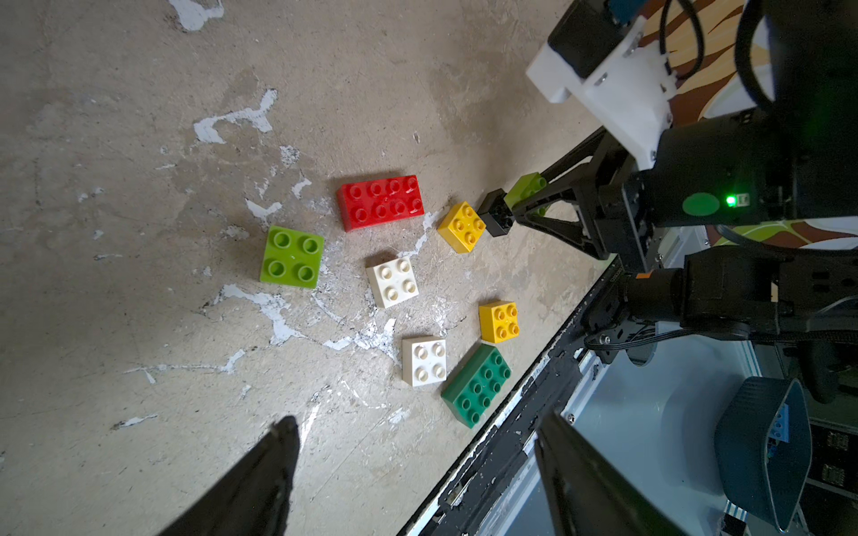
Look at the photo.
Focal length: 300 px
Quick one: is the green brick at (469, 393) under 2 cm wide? no
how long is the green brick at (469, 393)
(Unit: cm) Based on the photo, the length of the green brick at (469, 393) is estimated at 6.6 cm.
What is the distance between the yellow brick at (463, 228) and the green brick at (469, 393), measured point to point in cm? The vector from the yellow brick at (463, 228) to the green brick at (469, 393) has a length of 13.7 cm.
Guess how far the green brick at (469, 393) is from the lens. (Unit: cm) Along the camera's viewing axis, the green brick at (469, 393) is 26.6 cm out.
